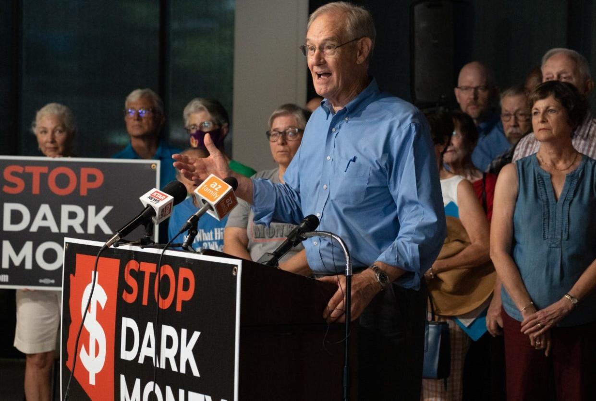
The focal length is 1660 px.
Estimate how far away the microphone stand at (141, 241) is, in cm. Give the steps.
Edge pixels: (113, 246), (158, 243)
Real size parallel to the image plane ≈ 11.6 cm
Size in the image = √((158 − 113)² + (246 − 243)²) = 45 px
Distance = focal length × real size ÷ size in the image = 1660 × 11.6 ÷ 45 = 427.9 cm
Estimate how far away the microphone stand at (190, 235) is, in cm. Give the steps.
Edge pixels: (194, 214), (189, 251)
Real size parallel to the image plane ≈ 9.2 cm
Size in the image = √((194 − 189)² + (251 − 214)²) = 37 px
Distance = focal length × real size ÷ size in the image = 1660 × 9.2 ÷ 37 = 412.8 cm
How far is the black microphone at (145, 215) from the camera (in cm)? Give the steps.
Edge pixels: (103, 249), (184, 184)
Real size parallel to the image plane ≈ 26.2 cm
Size in the image = √((184 − 103)² + (249 − 184)²) = 104 px
Distance = focal length × real size ÷ size in the image = 1660 × 26.2 ÷ 104 = 418.2 cm
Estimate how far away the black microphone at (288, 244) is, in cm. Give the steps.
Edge pixels: (265, 264), (317, 217)
Real size parallel to the image plane ≈ 17.6 cm
Size in the image = √((317 − 265)² + (264 − 217)²) = 70 px
Distance = focal length × real size ÷ size in the image = 1660 × 17.6 ÷ 70 = 417.4 cm
